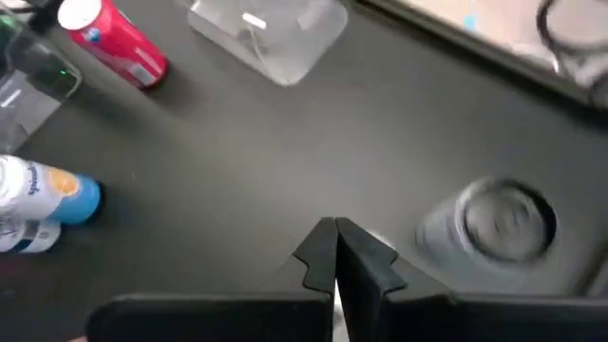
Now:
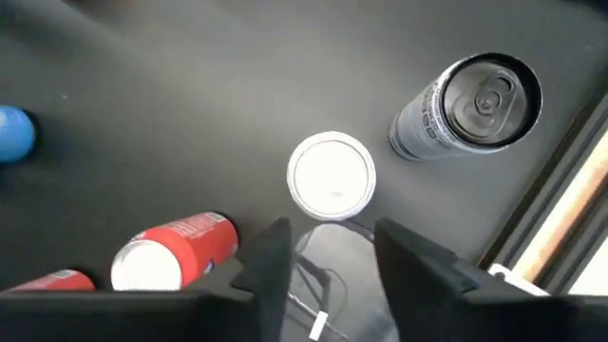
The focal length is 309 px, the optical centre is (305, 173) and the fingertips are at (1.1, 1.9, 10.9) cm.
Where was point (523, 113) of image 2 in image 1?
[541, 235]
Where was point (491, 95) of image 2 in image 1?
[509, 217]
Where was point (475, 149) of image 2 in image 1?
[493, 262]
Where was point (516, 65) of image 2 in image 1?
[531, 193]
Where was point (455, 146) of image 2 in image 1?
[474, 257]
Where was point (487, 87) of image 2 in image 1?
[506, 210]
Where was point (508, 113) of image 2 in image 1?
[526, 234]
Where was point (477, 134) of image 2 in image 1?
[496, 248]
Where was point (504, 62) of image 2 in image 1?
[521, 190]
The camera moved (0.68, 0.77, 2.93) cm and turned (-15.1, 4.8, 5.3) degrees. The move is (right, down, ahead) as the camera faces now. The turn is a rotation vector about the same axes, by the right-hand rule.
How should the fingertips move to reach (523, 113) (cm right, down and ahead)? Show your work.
In image 1: (541, 235)
Lens distortion: small
With the camera's turn undone = (541, 235) rotated by (15.1, -4.8, -5.3) degrees = (501, 132)
Disparity in x = 501 - 523 = -22 px
Pixels from centre = 501 - 305 = 196 px
Depth = (focal length × move right - pixels from centre × move ahead) / disparity = (309 × 0.68 - 196 × 2.93) / (-22) = (210.12 - 574.28) / (-22) = -364.16 / (-22) = 16.6 cm
Right of the camera ≈ 11.9 cm
Down from the camera ≈ -3.3 cm
Offset = (right, down, depth) - fingertips = (11.9, -3.3, 16.6) - (1.1, 1.9, 10.9) = (10.8, -5.2, 5.7) cm
Would closing now pinch that exact spot? no
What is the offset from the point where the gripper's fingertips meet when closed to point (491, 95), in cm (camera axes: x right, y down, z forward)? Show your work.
In image 1: (509, 217)
Lens distortion: small
With the camera's turn undone = (509, 217) rotated by (15.1, -4.8, -5.3) degrees = (474, 118)
Disparity in y = 118 - 95 = 23 px
Pixels from centre = 118 - 173 = -55 px
Depth = (focal length × move down - pixels from centre × move ahead) / disparity = (309 × 0.77 - (-55) × 2.93) / 23 = (237.93 - (-161.15)) / 23 = 399.08 / 23 = 17.4 cm
Right of the camera = (x - centre x) × depth / focal length = (491 - 305) × 17.4 / 309 = 10.5 cm
Down from the camera = (y - centre y) × depth / focal length = (95 - 173) × 17.4 / 309 = -4.4 cm
Offset = (right, down, depth) - fingertips = (10.5, -4.4, 17.4) - (1.1, 1.9, 10.9) = (9.4, -6.3, 6.5) cm
Would closing now pinch that exact spot? no
